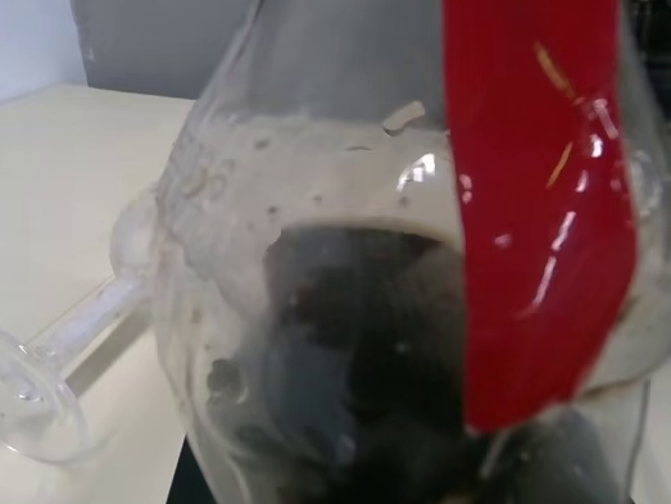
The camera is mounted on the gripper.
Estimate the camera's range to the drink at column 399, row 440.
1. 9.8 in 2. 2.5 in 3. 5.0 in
2. 2.5 in
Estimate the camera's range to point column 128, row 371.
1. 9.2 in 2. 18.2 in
1. 9.2 in
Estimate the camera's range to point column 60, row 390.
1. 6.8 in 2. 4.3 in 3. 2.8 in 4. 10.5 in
1. 6.8 in
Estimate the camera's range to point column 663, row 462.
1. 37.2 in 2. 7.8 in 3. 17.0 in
2. 7.8 in
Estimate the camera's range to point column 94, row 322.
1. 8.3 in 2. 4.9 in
1. 8.3 in
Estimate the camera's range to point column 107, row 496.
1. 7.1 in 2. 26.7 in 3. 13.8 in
1. 7.1 in
